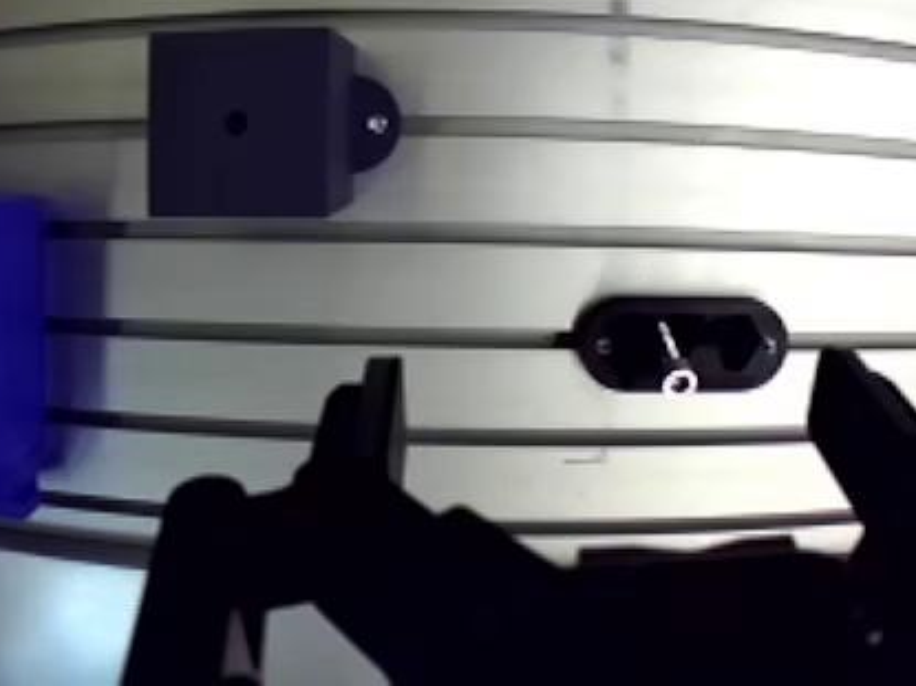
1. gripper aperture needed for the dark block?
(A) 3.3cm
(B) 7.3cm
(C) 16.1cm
(B)
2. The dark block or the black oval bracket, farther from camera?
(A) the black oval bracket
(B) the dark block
(A)
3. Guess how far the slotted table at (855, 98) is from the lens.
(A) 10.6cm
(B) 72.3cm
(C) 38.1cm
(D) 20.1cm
(C)
